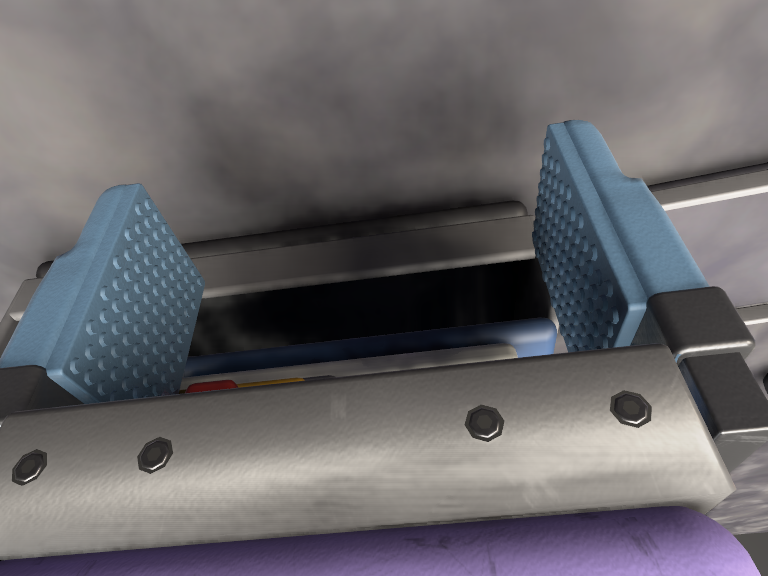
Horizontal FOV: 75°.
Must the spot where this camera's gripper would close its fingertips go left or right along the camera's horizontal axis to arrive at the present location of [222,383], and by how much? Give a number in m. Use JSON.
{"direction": "left", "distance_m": 0.029}

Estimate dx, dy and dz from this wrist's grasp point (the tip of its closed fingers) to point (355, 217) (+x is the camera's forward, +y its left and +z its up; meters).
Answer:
(0.047, 0.002, 0.006)

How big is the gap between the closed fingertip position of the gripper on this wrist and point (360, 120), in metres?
0.035

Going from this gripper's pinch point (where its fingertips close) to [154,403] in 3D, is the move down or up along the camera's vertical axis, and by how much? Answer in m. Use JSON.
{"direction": "down", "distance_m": 0.036}

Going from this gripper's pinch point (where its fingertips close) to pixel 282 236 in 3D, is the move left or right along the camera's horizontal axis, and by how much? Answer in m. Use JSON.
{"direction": "left", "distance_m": 0.027}

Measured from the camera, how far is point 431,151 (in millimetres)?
157

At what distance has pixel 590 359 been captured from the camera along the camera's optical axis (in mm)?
66

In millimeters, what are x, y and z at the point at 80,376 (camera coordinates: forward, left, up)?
(91, 55, -16)

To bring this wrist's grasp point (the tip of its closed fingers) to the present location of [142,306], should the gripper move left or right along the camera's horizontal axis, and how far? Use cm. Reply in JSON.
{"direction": "left", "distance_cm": 4.6}

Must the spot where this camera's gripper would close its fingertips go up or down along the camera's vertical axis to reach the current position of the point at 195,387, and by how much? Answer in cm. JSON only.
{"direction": "down", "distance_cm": 4.2}

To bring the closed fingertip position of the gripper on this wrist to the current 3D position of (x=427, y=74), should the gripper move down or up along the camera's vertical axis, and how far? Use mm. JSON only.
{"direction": "up", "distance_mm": 40}

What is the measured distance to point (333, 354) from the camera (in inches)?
5.71

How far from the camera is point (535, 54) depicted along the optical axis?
0.135 m

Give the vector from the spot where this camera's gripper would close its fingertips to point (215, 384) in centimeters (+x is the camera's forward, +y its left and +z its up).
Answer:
(-1.5, 3.0, -4.1)

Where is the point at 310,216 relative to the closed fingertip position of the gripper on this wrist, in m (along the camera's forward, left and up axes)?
(0.046, 0.018, 0.006)

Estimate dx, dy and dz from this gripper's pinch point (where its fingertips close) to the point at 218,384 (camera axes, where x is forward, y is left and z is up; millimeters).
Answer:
(-15, 30, -41)

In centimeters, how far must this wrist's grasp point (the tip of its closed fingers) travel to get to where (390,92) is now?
3.9
